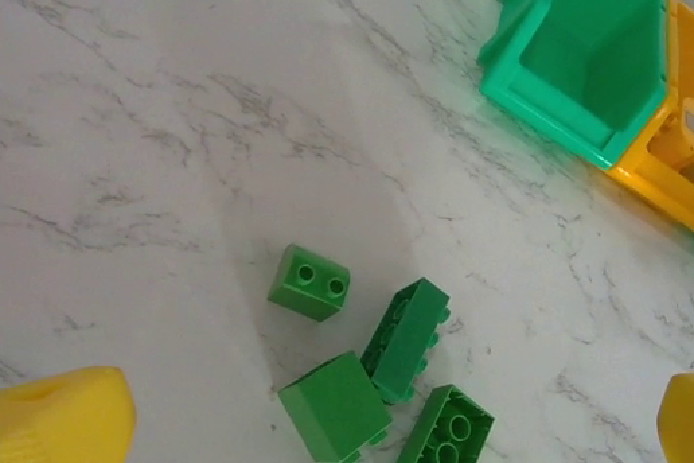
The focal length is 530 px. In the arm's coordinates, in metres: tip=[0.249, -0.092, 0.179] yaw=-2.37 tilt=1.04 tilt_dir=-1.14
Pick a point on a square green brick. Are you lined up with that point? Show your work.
Square green brick: pixel (334, 405)
Where the gripper would land if it went straight down: (207, 442)
Offset right in the picture ~ 0.046 m
Offset up in the picture ~ 0.016 m
Picture right, in the arm's axes = (cos(yaw), sin(yaw)) = (cos(-2.37), sin(-2.37)) = (-0.717, -0.697)
Picture up, in the arm's axes = (-sin(yaw), cos(yaw)) = (0.697, -0.717)
Move = offset right * picture right + offset up * picture up = 0.046 * (-0.717, -0.697) + 0.016 * (0.697, -0.717) = (-0.022, -0.044) m
New position = tip + move = (0.249, -0.092) + (-0.022, -0.044) = (0.227, -0.136) m
Distance to move = sqrt((-0.022)**2 + (-0.044)**2) = 0.049 m
Lined up (within 0.02 m)? 0.049 >= 0.02, so no
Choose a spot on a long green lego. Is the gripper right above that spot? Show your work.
Long green lego: pixel (394, 361)
Where the gripper would land if it went straight down: (207, 442)
Offset right in the picture ~ 0.076 m
Offset up in the picture ~ 0.039 m
Picture right, in the arm's axes = (cos(yaw), sin(yaw)) = (cos(-2.37), sin(-2.37)) = (-0.717, -0.697)
Picture up, in the arm's axes = (-sin(yaw), cos(yaw)) = (0.697, -0.717)
Move = offset right * picture right + offset up * picture up = 0.076 * (-0.717, -0.697) + 0.039 * (0.697, -0.717) = (-0.027, -0.081) m
New position = tip + move = (0.249, -0.092) + (-0.027, -0.081) = (0.222, -0.173) m
Distance to move = sqrt((-0.027)**2 + (-0.081)**2) = 0.085 m
Lined up (within 0.02 m)? 0.085 >= 0.02, so no
